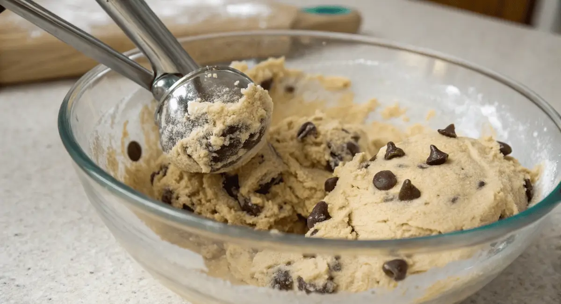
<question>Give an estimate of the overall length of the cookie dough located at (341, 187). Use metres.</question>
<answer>0.185 metres end to end.</answer>
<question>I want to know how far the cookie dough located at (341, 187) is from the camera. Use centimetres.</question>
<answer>The camera is 32.9 centimetres from the cookie dough located at (341, 187).</answer>
